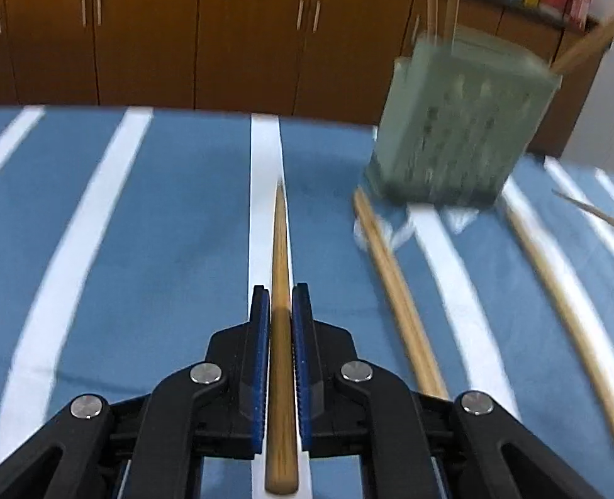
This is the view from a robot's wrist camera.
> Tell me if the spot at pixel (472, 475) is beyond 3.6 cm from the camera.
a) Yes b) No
a
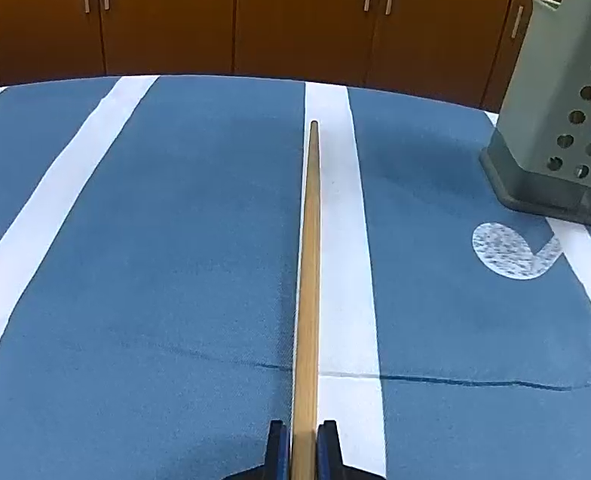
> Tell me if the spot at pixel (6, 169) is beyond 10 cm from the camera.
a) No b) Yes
b
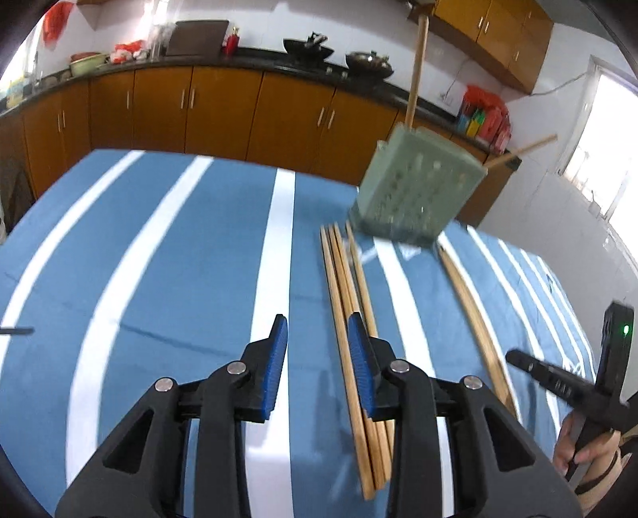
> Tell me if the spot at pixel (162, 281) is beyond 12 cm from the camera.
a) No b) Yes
b
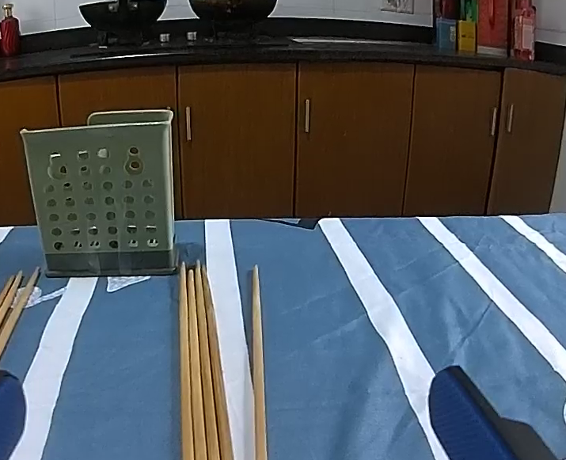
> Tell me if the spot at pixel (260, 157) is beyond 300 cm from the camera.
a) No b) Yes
a
